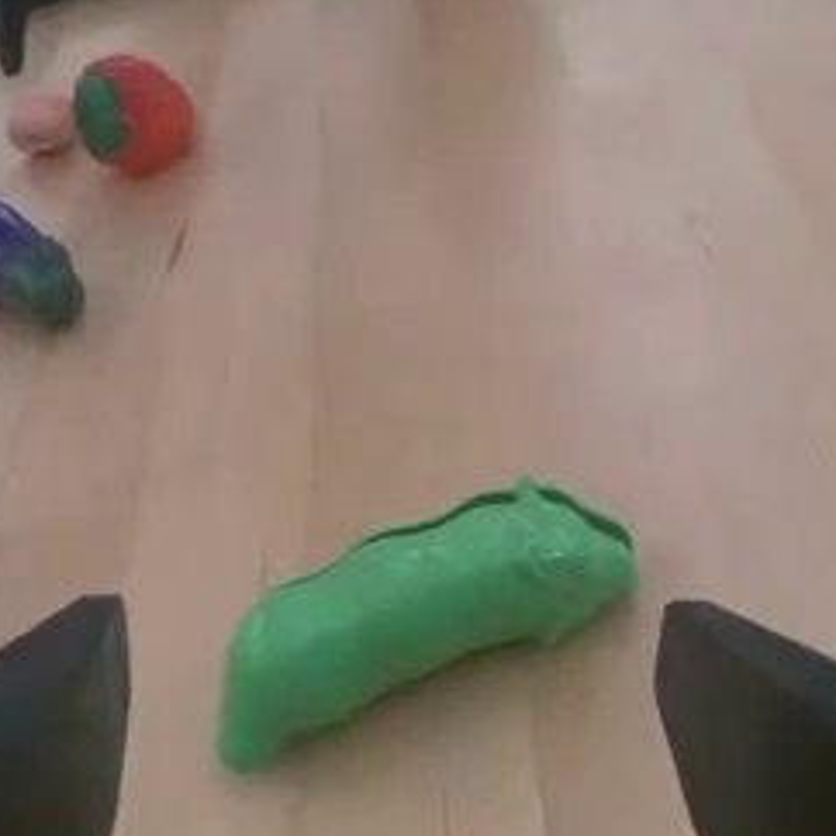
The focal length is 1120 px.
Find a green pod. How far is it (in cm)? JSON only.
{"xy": [419, 620], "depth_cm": 22.4}
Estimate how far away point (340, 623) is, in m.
0.224
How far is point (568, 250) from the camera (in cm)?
33.6
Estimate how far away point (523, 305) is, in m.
0.324
